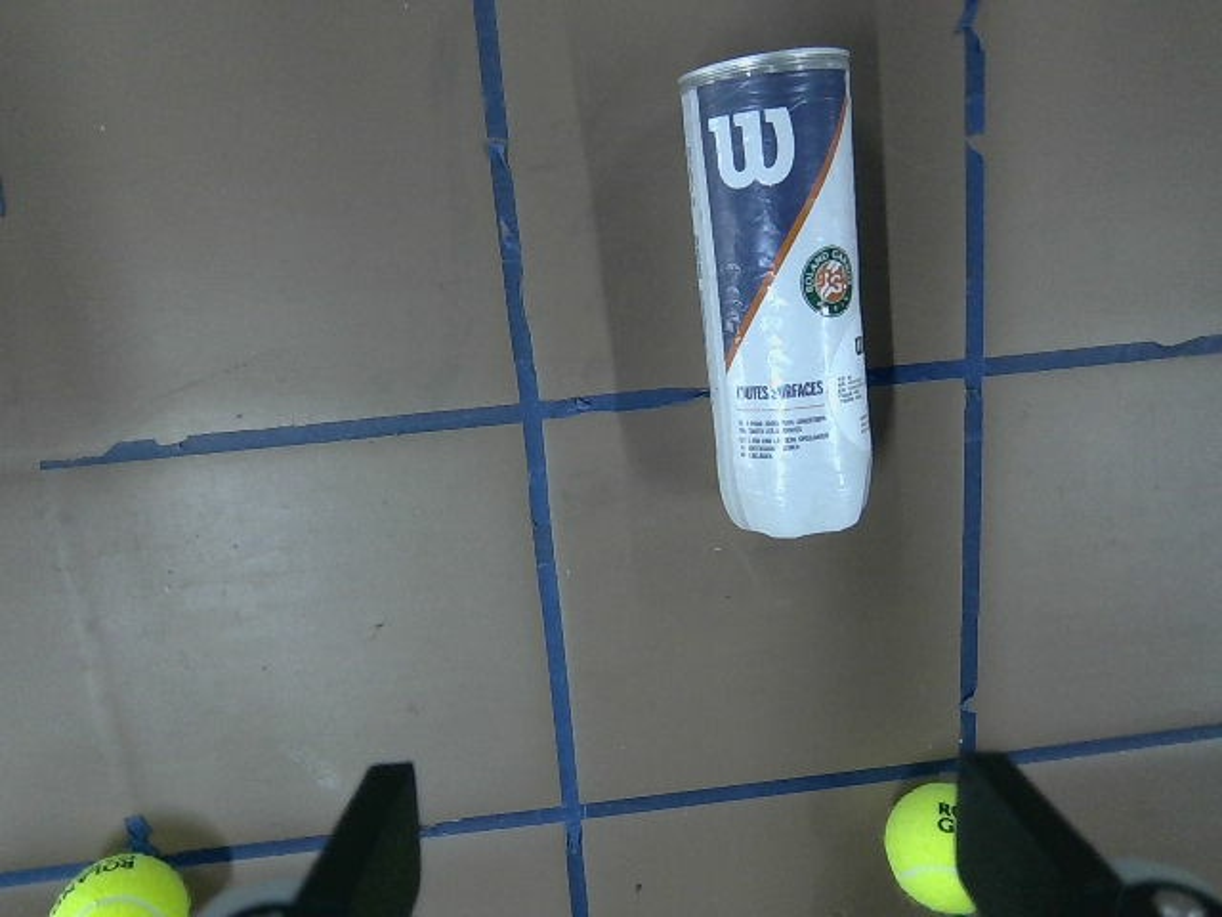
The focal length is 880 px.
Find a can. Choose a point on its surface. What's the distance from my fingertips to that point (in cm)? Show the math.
Where the fingertips would meet: pixel (682, 784), depth ≈ 16.0 cm
Can: pixel (781, 287), depth ≈ 38.5 cm
Ahead = object depth - fingertip depth = 38.5 - 16.0 = 22.5 cm
Right of the fingertips ≈ 5.9 cm
Down from the fingertips ≈ -13.2 cm
Straight-line distance = √(ahead² + right² + down²) = √(22.5² + 5.9² + (-13.2)²) = 26.7 cm
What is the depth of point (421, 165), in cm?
42.8
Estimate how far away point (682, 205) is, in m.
0.44
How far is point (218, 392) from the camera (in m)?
0.45
